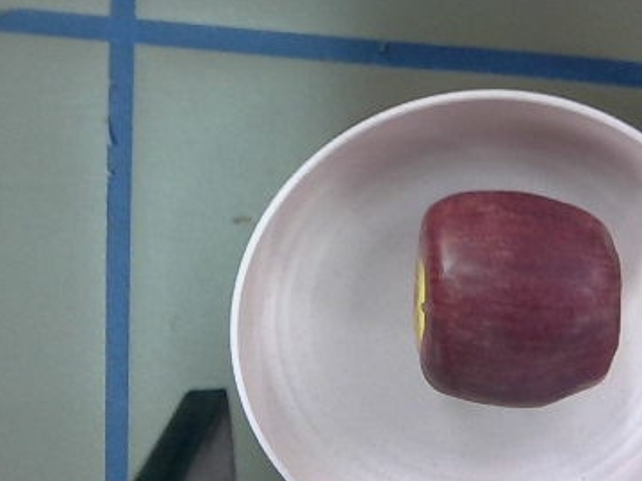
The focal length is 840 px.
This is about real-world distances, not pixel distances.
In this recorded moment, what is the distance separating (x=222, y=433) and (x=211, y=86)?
210 millimetres

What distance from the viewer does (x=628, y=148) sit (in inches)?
11.36

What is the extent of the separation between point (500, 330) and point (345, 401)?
0.109 m

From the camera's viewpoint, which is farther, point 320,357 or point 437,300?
point 320,357

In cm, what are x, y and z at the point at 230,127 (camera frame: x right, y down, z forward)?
(-3.5, -4.5, 33.3)

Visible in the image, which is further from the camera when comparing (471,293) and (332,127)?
(332,127)

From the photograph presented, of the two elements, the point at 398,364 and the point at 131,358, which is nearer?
the point at 398,364

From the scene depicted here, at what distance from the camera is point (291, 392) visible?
0.343 metres

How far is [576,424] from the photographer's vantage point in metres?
0.342

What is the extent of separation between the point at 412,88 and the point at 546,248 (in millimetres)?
92

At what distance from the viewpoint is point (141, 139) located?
0.340 metres

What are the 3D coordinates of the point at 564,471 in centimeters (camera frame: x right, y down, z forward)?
(10.2, 9.7, 34.4)

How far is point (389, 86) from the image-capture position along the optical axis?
31.9cm

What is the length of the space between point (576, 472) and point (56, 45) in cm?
27.1

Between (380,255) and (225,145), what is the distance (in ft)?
0.247

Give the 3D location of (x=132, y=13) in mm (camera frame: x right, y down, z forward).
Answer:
(-71, -87, 326)

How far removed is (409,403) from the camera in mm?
349

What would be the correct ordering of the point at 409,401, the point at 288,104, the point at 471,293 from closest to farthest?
the point at 471,293, the point at 288,104, the point at 409,401

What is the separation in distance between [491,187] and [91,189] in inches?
6.30

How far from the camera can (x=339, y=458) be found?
349 millimetres

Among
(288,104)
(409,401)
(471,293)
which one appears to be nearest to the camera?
(471,293)

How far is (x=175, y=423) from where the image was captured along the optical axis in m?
0.137

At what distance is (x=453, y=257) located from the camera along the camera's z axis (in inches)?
10.40
